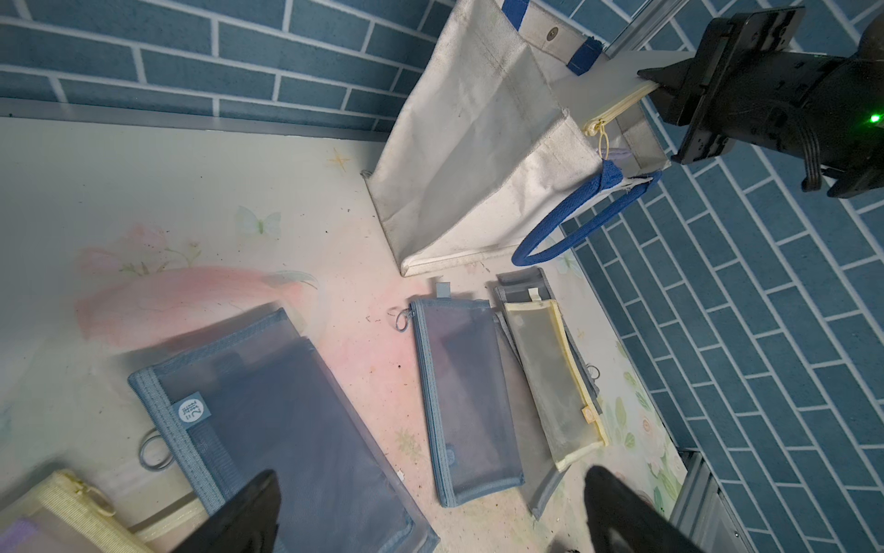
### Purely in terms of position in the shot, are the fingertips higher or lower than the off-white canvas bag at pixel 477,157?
lower

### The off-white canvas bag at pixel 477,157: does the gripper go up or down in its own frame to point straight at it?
up

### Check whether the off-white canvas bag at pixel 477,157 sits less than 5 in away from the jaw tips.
no

